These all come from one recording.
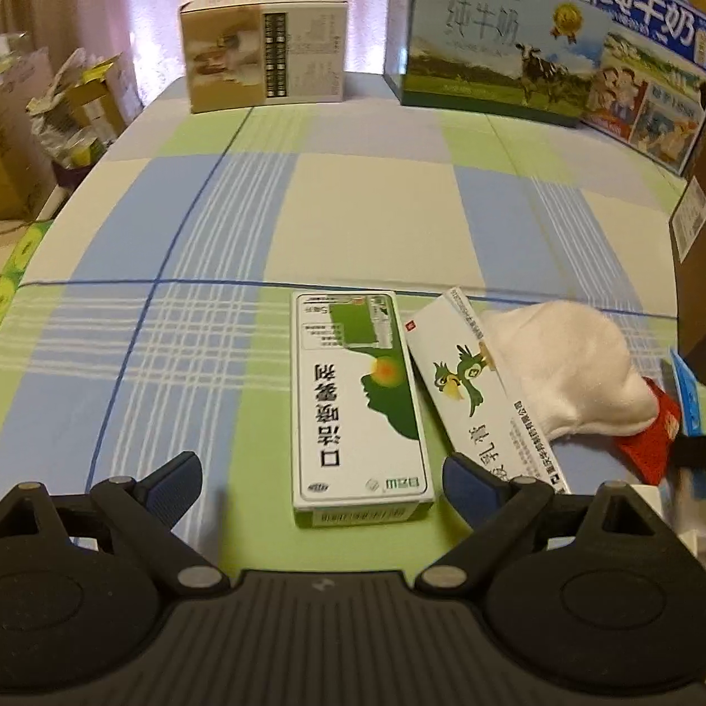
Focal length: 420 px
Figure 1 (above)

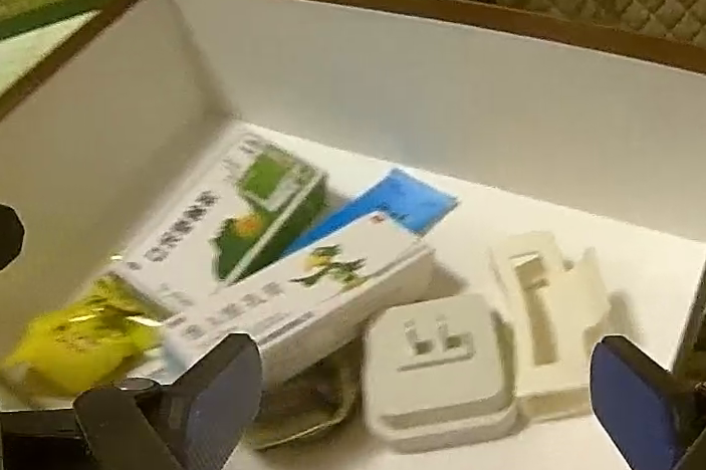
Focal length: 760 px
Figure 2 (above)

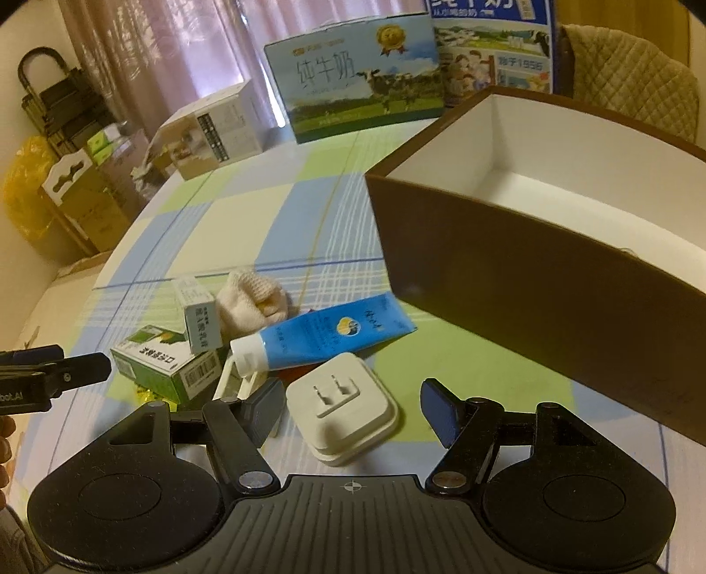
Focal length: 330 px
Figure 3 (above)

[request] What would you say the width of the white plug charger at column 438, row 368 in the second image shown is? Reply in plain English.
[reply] For the white plug charger at column 438, row 368 in the second image shown, the width is 6.3 centimetres.
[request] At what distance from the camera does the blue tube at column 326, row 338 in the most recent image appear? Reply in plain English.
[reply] The depth of the blue tube at column 326, row 338 in the most recent image is 24.5 centimetres.
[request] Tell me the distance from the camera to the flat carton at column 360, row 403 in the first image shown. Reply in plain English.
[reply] The estimated depth of the flat carton at column 360, row 403 in the first image shown from the camera is 17.8 centimetres.
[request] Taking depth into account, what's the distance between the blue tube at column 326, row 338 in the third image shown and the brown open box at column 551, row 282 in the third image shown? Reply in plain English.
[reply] The distance from the blue tube at column 326, row 338 in the third image shown to the brown open box at column 551, row 282 in the third image shown is 15.9 centimetres.
